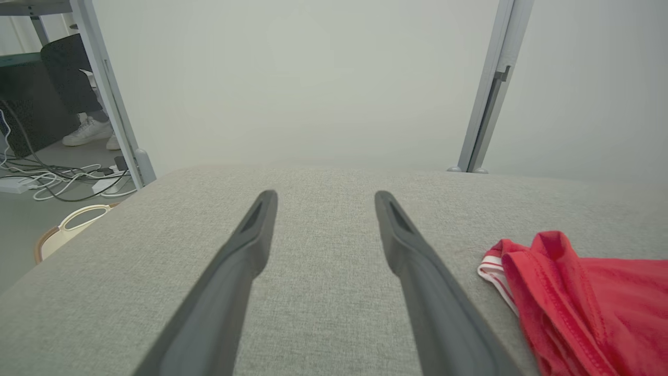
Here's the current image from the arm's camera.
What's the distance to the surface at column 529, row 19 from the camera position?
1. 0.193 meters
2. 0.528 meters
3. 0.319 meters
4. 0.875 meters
2
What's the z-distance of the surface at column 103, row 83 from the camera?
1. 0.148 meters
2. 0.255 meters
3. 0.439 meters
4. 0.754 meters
4
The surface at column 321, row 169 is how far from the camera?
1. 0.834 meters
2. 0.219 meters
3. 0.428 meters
3
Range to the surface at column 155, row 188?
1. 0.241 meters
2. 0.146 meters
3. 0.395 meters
3
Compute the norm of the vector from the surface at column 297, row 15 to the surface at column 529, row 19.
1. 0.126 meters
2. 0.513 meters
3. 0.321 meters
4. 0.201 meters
2
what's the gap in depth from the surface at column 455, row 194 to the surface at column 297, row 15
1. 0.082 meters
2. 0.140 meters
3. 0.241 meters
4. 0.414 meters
3
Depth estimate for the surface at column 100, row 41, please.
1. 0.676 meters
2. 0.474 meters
1
